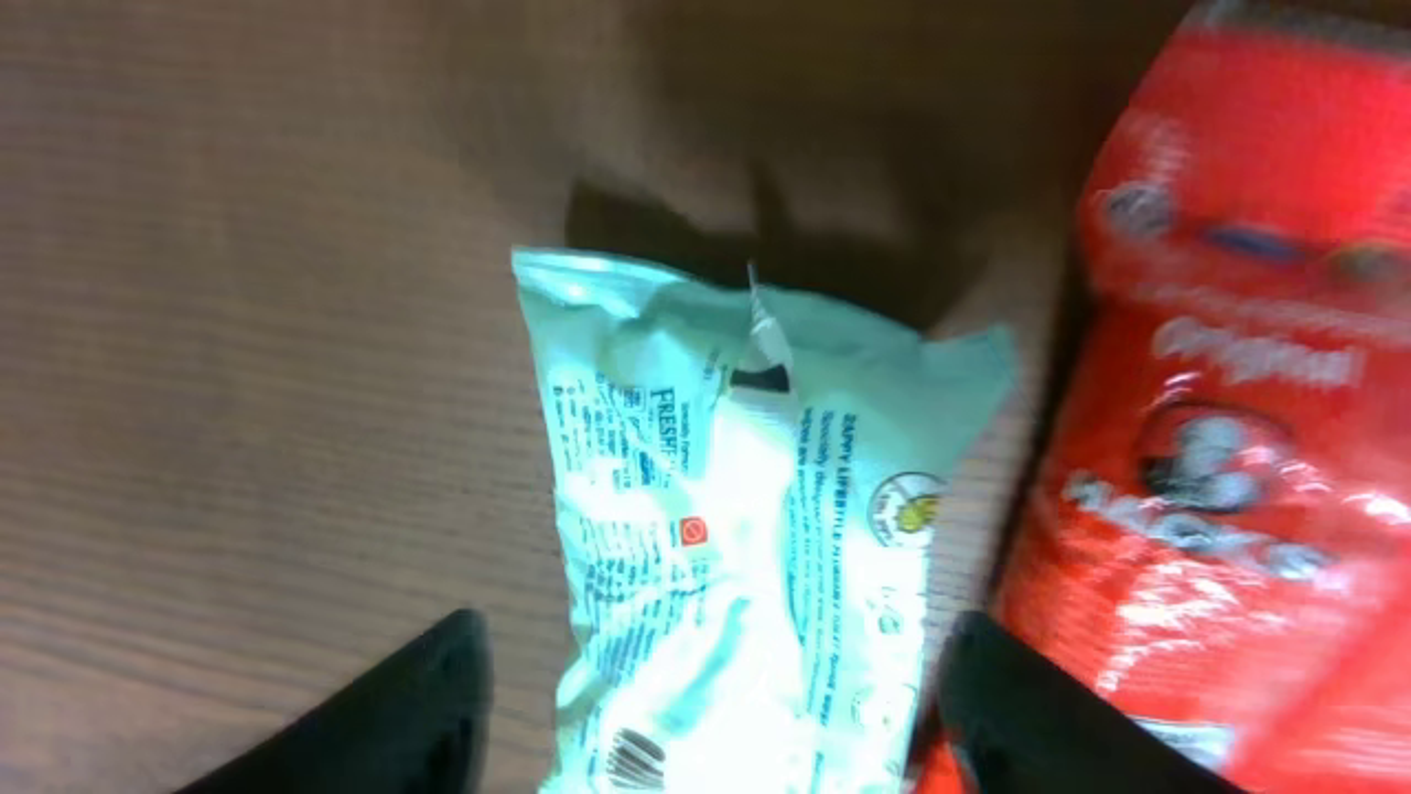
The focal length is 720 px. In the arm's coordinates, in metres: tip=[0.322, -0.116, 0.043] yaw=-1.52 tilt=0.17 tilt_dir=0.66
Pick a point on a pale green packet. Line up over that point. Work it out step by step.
Pale green packet: at (766, 422)
Going straight down, the gripper lands at: (722, 548)
Error right in the picture ≈ 0.006 m
Error up in the picture ≈ 0.025 m
Picture right, in the arm's axes = (cos(yaw), sin(yaw)) = (cos(-1.52), sin(-1.52)) = (0.051, -0.999)
Picture up, in the arm's axes = (-sin(yaw), cos(yaw)) = (0.999, 0.051)
Move = error right × picture right + error up × picture up = 0.006 × (0.051, -0.999) + 0.025 × (0.999, 0.051) = (0.025, -0.005) m
Goal = tip + move = (0.322, -0.116) + (0.025, -0.005) = (0.347, -0.121) m
Distance to move = √(0.025² + (-0.005)²) = 0.025 m
Lined up before the move (within 0.02 m)? 0.025 ≥ 0.02, so no
